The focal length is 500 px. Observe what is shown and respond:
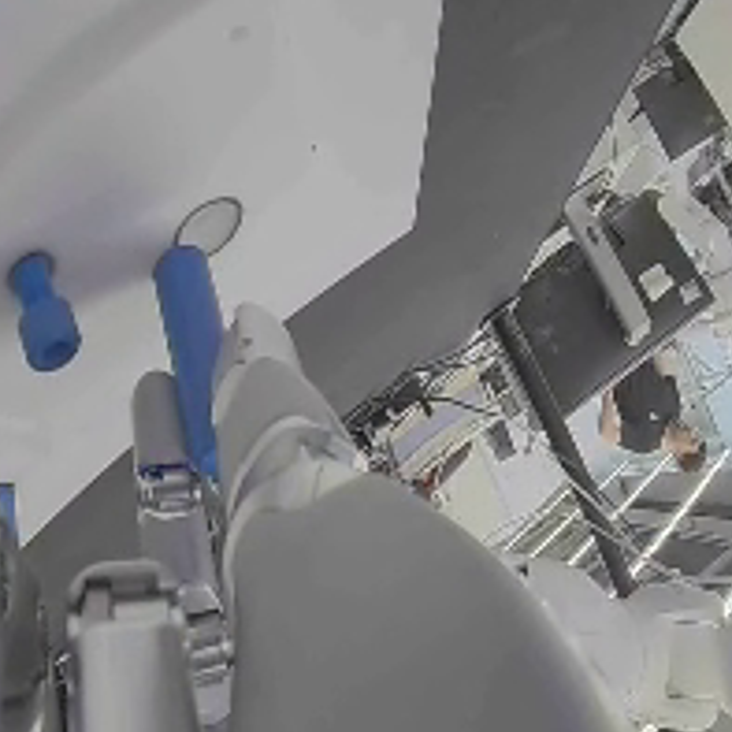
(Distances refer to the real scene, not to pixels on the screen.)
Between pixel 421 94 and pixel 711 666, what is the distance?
17.86 inches

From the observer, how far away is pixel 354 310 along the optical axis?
1.045 feet

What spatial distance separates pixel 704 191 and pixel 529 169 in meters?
3.059

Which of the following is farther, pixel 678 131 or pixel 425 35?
pixel 678 131

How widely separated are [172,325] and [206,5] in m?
0.070

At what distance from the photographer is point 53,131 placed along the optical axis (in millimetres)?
89

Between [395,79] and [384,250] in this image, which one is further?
[384,250]

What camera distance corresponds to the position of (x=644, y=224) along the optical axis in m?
1.336

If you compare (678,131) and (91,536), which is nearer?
(91,536)

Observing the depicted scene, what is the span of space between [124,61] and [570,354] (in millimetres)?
1364

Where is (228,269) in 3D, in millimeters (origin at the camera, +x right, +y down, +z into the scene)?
(-48, -29, 176)

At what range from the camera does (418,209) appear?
25.6 cm

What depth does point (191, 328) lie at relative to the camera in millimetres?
136

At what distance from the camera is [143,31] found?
0.088 metres

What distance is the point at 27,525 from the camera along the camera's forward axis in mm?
216

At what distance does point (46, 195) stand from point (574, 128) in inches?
10.98

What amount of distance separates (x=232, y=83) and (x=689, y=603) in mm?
501

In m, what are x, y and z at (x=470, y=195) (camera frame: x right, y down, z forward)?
(0.058, -0.078, 0.281)

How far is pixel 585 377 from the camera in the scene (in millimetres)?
1291

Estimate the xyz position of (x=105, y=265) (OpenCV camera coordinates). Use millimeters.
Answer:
(-71, -25, 130)

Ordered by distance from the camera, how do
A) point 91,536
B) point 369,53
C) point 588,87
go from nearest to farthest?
point 369,53, point 588,87, point 91,536

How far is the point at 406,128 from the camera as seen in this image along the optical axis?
18.5 centimetres

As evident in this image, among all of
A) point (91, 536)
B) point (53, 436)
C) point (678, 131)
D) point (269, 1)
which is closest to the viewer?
point (269, 1)
